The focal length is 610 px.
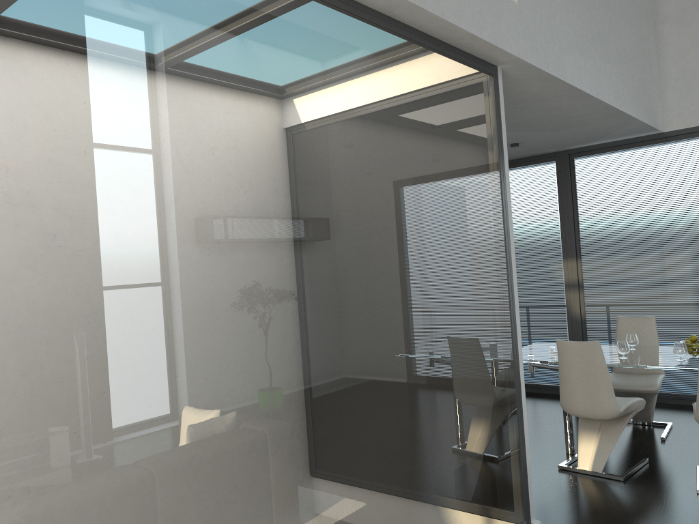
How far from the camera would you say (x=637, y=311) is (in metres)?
6.21

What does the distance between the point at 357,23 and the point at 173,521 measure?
6.55 feet

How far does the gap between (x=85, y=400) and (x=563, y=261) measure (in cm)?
597

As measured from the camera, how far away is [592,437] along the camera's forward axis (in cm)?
441

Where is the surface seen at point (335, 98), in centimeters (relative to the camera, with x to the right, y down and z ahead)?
(-6, -65, 240)

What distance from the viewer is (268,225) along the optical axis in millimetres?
2089

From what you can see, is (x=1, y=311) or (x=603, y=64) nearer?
(x=1, y=311)

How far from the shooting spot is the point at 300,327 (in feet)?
7.14

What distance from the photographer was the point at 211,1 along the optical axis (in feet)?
6.42

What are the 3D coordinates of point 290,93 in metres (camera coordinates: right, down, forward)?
(-0.22, -0.61, 2.21)

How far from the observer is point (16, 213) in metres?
1.46

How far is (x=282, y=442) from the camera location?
2079mm

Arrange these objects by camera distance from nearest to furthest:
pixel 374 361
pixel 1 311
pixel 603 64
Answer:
pixel 1 311 < pixel 374 361 < pixel 603 64

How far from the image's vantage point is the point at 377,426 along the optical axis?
2.48 m

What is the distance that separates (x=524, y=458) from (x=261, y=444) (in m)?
2.05

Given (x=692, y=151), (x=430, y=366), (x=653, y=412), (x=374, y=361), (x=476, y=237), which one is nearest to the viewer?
(x=374, y=361)

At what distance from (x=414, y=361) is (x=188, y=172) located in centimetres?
137

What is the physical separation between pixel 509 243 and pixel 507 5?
4.35 feet

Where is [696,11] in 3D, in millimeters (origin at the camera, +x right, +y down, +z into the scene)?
(3309, -2385, 5770)

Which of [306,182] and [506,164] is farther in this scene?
[506,164]

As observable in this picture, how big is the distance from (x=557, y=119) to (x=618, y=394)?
237 centimetres

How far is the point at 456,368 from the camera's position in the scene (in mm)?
2989

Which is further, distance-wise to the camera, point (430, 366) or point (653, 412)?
point (653, 412)
